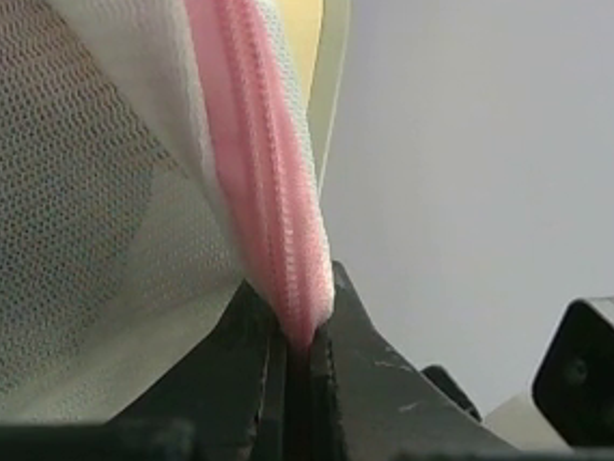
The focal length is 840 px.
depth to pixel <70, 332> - 16.1 cm
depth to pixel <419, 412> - 8.3 cm
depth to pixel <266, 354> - 9.9 cm
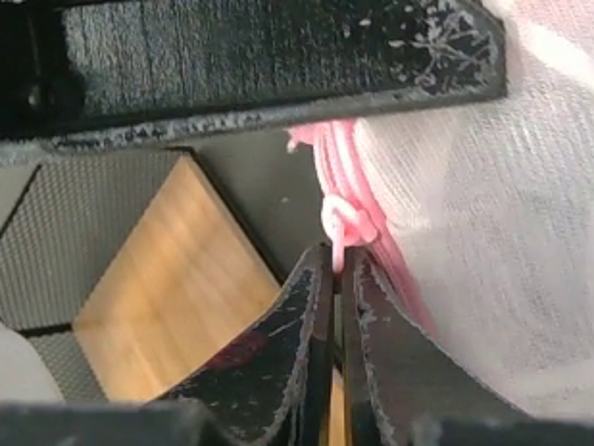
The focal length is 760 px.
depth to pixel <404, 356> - 9.2 cm
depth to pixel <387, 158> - 13.0 cm
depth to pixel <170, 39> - 11.7 cm
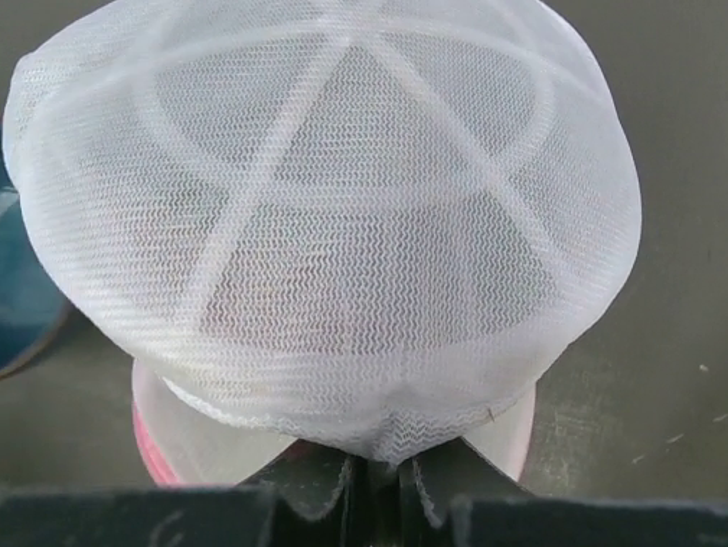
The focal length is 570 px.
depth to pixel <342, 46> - 9.9 cm
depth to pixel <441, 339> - 8.5 cm
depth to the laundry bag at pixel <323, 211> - 8.8 cm
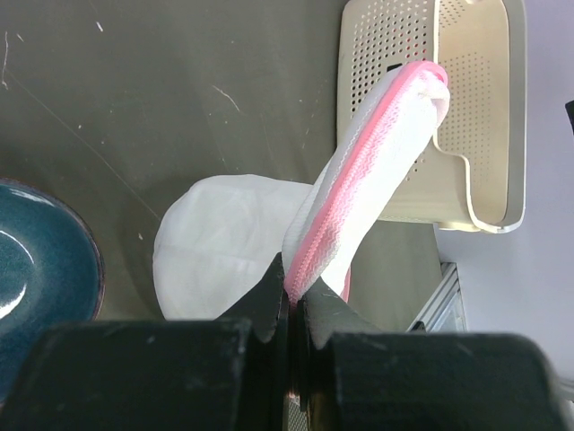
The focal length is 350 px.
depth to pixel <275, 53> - 44.4 cm
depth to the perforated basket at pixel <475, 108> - 62.3 cm
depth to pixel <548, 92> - 61.0 cm
